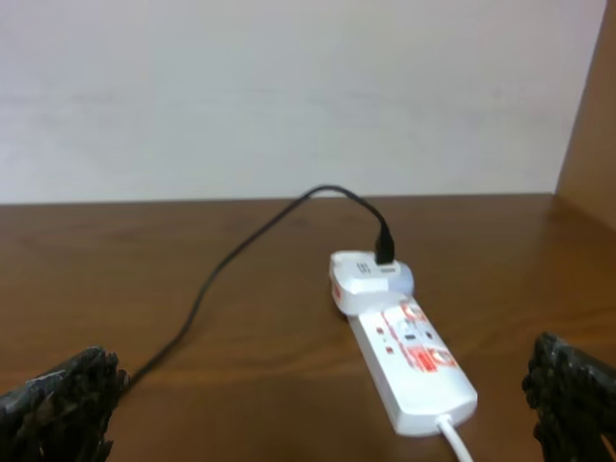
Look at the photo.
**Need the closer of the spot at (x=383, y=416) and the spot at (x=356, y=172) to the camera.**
the spot at (x=383, y=416)

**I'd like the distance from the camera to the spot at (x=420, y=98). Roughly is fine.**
60 centimetres

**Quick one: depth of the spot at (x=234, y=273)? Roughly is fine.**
45 centimetres

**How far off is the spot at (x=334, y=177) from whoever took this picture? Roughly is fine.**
63 centimetres

